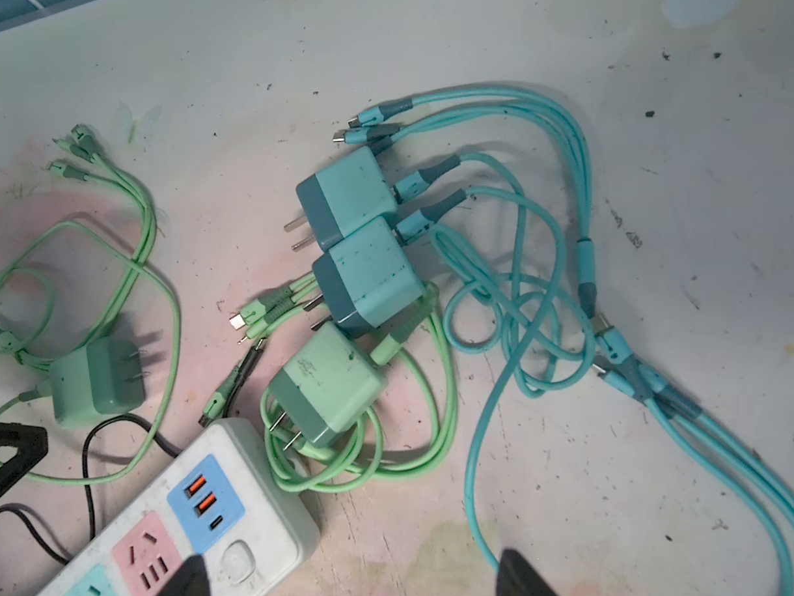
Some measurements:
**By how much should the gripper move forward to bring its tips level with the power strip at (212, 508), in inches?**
3.9

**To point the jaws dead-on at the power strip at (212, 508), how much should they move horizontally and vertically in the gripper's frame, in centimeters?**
left 6.6, down 9.0

